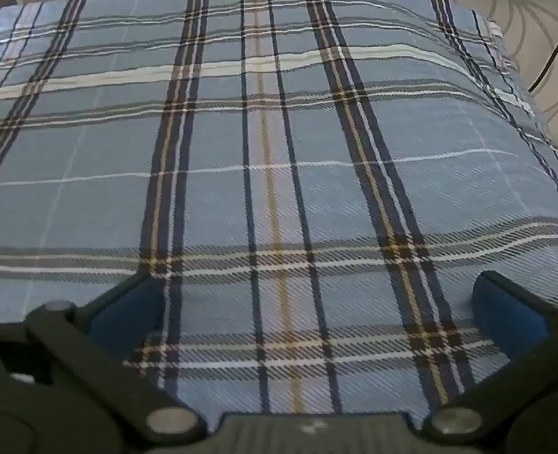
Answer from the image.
**Question:** depth check: the spot at pixel column 297, row 407 vs the spot at pixel column 469, row 144, which is farther
Reply in plain English.
**Answer:** The spot at pixel column 469, row 144 lies farther out.

**Question:** How far does the camera sit from the spot at pixel column 484, row 30? Give it in cm. Roughly is fine. Reply in plain English.
**Answer:** The spot at pixel column 484, row 30 sits about 34 cm away.

**Question:** Range to the spot at pixel column 34, row 199? Give it in cm. Roughly is fine. Reply in plain English.
**Answer:** 20 cm from the camera.

**Question:** What distance separates the spot at pixel column 263, row 58 from the camera? Give it in cm. Roughly is fine. Reply in plain English.
**Answer:** The depth is 27 cm.

**Question:** The spot at pixel column 34, row 199 from the spot at pixel column 484, row 30, distance? Give it in cm. Roughly is fine. Reply in plain English.
**Answer:** Roughly 34 cm in a straight line.

**Question:** Tell me the distance from the viewpoint to the spot at pixel column 190, row 177. Give it in cm. Roughly is fine. Reply in plain English.
**Answer:** The depth is 20 cm.

**Question:** So how far away from us is the spot at pixel column 249, row 132 in this picture? Give it in cm. Roughly is fine. Reply in plain English.
**Answer:** Close to 22 cm.

